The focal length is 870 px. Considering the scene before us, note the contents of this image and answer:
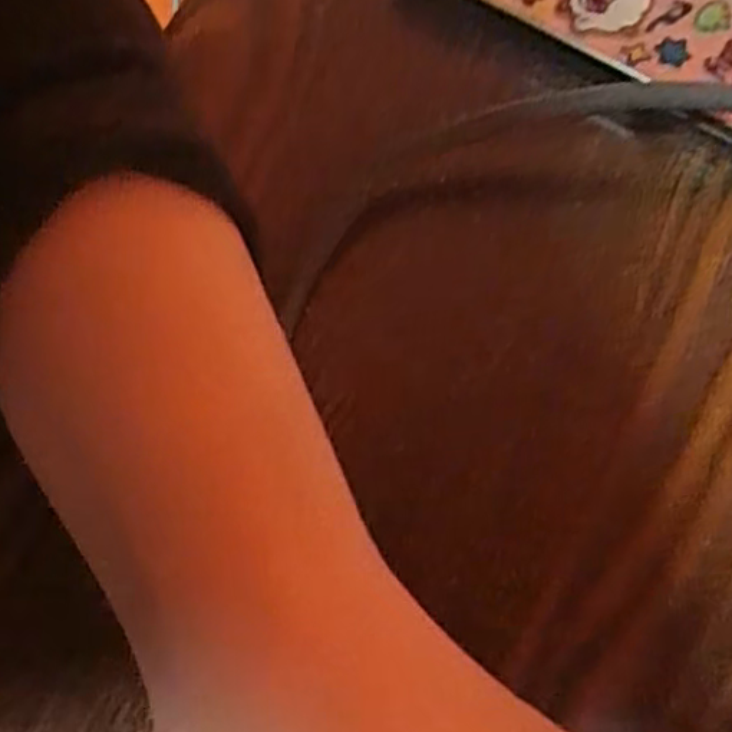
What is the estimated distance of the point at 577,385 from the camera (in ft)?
0.73

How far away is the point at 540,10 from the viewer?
0.25 meters

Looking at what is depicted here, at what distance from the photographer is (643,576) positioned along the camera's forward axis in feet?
0.67

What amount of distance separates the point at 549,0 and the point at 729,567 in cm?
15.0

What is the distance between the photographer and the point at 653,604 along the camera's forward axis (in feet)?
0.66

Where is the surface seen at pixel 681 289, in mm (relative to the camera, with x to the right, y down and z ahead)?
(78, -16, 239)

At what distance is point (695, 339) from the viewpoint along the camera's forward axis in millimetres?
233

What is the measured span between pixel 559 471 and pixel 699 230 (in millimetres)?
78

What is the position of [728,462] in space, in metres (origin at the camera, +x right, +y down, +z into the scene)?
(0.086, 0.025, 0.220)

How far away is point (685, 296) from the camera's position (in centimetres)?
23.8

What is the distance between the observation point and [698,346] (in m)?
0.23

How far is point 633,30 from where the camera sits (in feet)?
0.82

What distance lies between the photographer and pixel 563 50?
248 millimetres

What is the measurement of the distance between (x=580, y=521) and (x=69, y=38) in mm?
204

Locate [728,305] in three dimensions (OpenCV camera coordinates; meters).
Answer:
(0.089, -0.012, 0.238)
